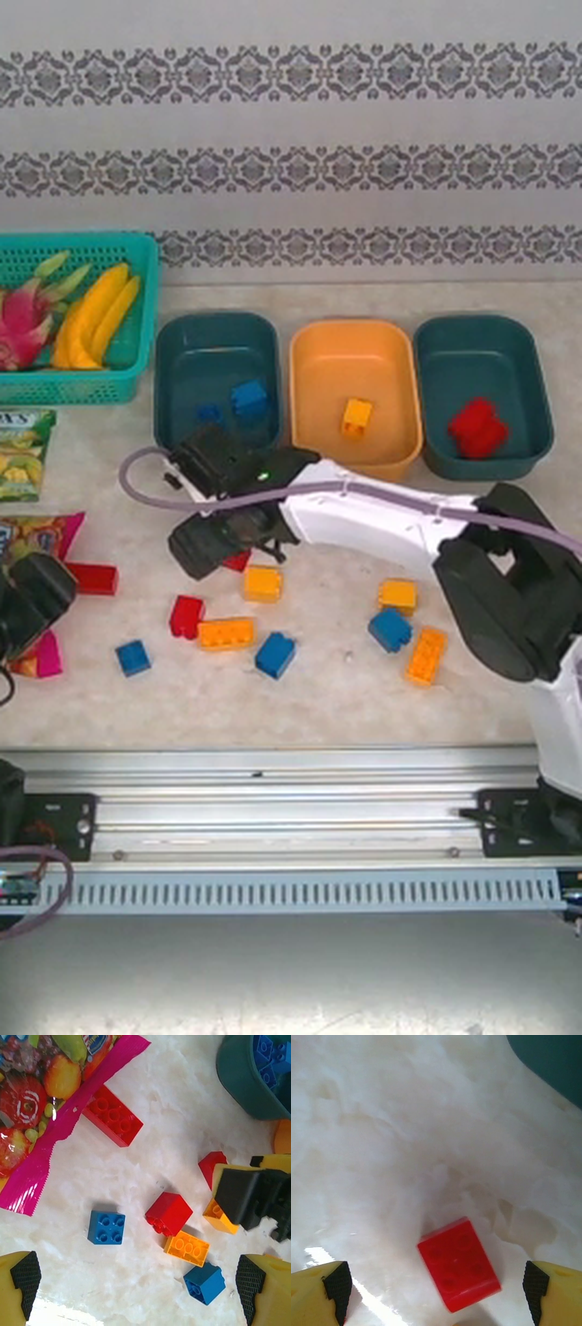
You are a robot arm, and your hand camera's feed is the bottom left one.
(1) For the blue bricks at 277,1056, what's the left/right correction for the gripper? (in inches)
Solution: The left-right offset of the blue bricks at 277,1056 with respect to the end effector is 8.5 in right.
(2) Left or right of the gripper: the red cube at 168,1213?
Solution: Aligning the TCP with the red cube at 168,1213 requires a shift to the right.
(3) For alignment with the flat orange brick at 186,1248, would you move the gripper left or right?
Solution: For alignment with the flat orange brick at 186,1248, the direction of travel is right.
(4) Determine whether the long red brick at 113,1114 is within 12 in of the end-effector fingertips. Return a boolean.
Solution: True
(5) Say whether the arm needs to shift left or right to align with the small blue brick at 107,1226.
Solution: With respect to the fingers, the small blue brick at 107,1226 is located on the left.
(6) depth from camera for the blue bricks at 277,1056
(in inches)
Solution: The blue bricks at 277,1056 sit 15.6 in from the camera.
